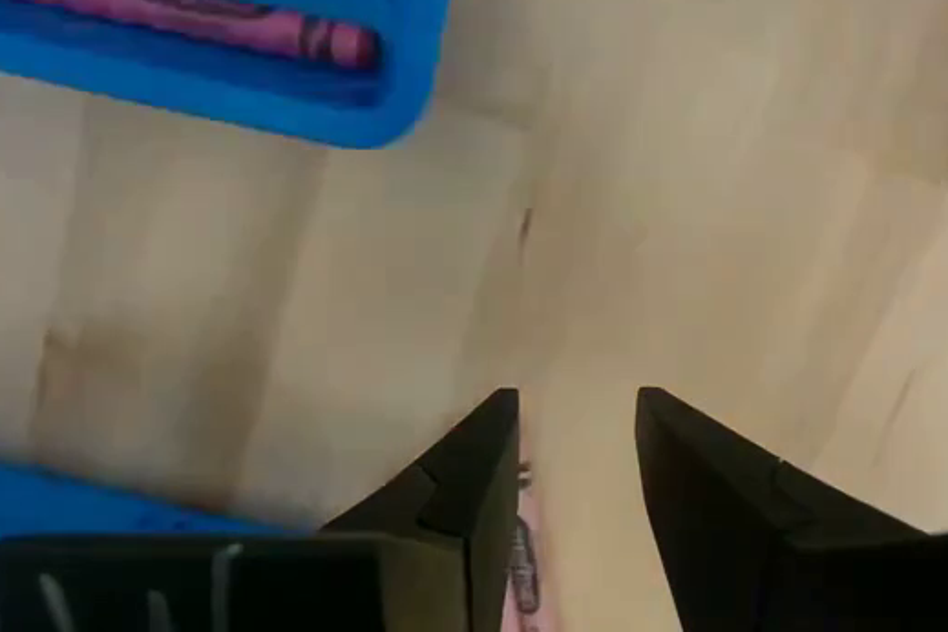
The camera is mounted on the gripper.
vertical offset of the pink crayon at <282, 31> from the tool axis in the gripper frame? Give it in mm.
It's 65 mm up in the gripper's frame.
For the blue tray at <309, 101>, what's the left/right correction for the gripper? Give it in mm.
38 mm to the left, roughly.
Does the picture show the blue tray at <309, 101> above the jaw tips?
Yes.
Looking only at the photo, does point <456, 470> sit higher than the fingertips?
No.
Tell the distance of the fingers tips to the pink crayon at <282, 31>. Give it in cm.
About 9.3 cm.
